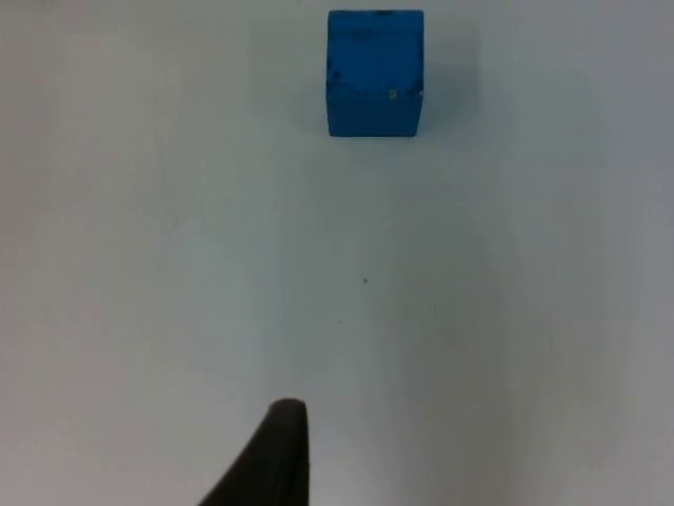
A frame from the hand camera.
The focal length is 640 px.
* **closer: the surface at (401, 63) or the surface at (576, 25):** The surface at (401, 63)
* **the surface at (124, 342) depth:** 36 centimetres
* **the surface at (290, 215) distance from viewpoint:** 37 centimetres
